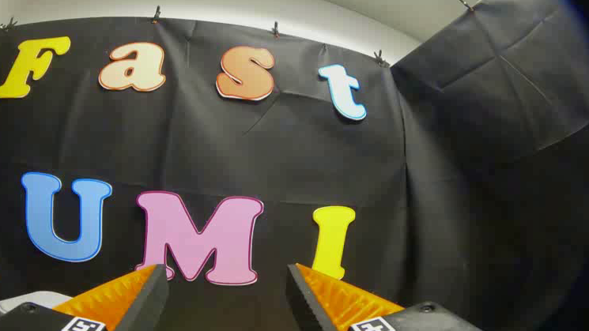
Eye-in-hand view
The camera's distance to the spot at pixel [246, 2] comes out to 167.0 cm.
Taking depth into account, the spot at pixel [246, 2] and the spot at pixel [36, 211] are 215.9 cm apart.
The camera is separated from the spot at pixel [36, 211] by 43.2 cm.
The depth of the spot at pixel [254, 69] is 83.5 cm.
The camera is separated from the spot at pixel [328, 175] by 82.5 cm.
